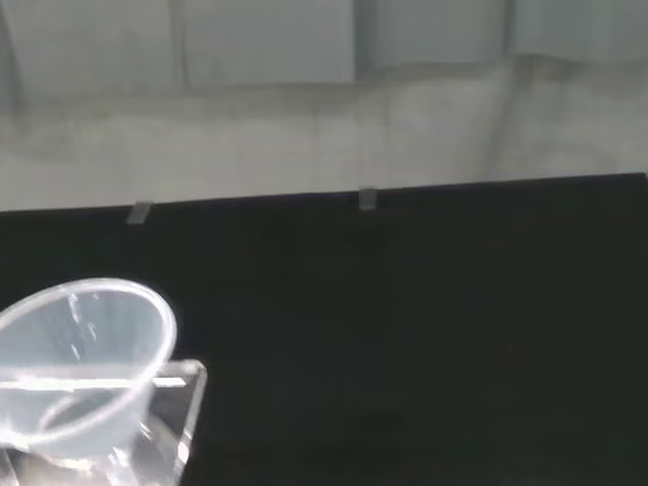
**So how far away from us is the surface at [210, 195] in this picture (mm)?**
Roughly 1323 mm.

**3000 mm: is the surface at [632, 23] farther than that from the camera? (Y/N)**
N

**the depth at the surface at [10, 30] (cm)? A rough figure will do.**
Roughly 112 cm from the viewpoint.

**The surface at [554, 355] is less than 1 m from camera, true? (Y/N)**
Y

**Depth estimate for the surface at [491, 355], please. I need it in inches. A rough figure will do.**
Its depth is about 26 in.

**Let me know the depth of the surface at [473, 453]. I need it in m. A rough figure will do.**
Roughly 0.57 m from the viewpoint.

